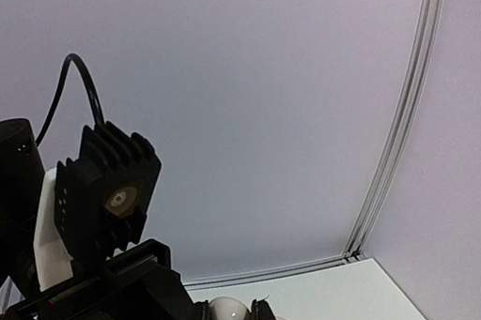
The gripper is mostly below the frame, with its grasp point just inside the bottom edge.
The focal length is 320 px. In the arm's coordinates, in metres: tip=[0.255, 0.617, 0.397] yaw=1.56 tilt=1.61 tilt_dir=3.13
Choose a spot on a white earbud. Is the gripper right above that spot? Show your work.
White earbud: pixel (229, 314)
Going straight down, the gripper lands at: (229, 315)
Error right in the image ≈ -0.001 m
Error up in the image ≈ -0.006 m
Image right, in the arm's axes = (cos(yaw), sin(yaw)) = (cos(1.56), sin(1.56)) = (0.011, 1.000)
Image up, in the arm's axes = (-sin(yaw), cos(yaw)) = (-1.000, 0.011)
Move = error right × image right + error up × image up = -0.001 × (0.011, 1.000) + (-0.006) × (-1.000, 0.011) = (0.006, -0.001) m
Goal = tip + move = (0.255, 0.617) + (0.006, -0.001) = (0.261, 0.616) m
Length of the move = √(0.006² + (-0.001)²) = 0.006 m
Lined up (within 0.02 m)? 0.006 < 0.02, so yes
